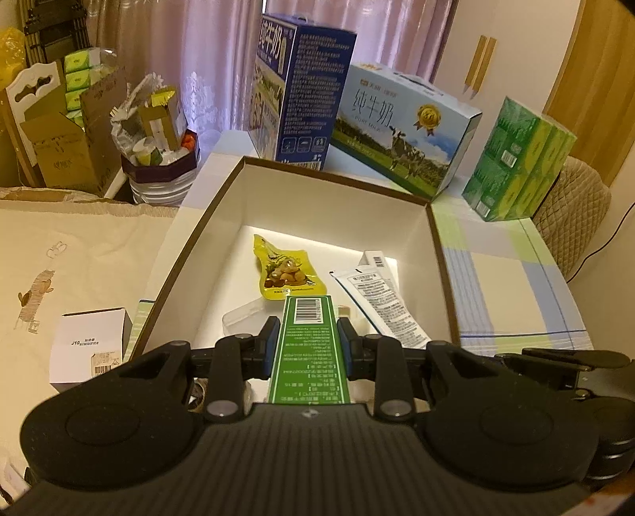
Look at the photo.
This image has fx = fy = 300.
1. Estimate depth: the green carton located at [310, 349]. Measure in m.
I'd say 0.108 m.
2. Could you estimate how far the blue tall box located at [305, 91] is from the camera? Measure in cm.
That's 38.2 cm.
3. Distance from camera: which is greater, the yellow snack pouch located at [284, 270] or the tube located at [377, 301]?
That's the yellow snack pouch.
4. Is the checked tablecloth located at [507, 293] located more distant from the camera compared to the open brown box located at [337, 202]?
yep
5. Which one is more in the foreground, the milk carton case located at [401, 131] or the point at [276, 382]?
the point at [276, 382]
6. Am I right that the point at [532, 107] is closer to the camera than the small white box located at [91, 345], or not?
nope
